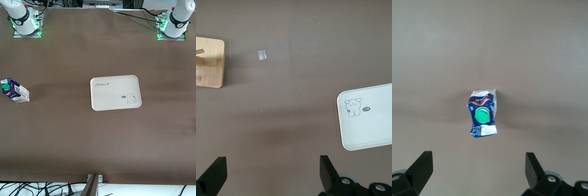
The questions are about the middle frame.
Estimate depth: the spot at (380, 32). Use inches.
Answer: Close to 21.5 inches.
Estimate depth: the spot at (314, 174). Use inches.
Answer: Close to 23.3 inches.
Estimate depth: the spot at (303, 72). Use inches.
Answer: Close to 21.5 inches.
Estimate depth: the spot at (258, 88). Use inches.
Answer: Close to 21.3 inches.
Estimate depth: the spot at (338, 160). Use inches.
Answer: Close to 23.2 inches.
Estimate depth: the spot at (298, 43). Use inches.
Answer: Close to 21.0 inches.
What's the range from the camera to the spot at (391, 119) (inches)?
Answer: The camera is 22.9 inches from the spot at (391, 119).
